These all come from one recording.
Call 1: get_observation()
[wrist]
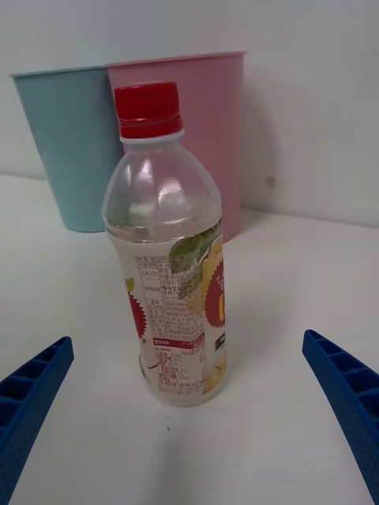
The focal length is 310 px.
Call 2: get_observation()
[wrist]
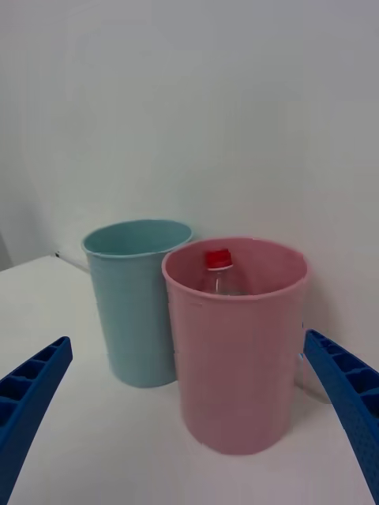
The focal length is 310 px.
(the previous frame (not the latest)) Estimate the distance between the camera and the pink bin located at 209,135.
34.4 cm
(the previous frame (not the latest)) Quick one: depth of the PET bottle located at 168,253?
16.0 cm
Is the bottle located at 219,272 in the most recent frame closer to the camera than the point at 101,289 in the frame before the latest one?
No
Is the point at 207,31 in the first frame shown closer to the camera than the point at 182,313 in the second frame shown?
No
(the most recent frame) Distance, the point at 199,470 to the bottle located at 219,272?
23.6 cm
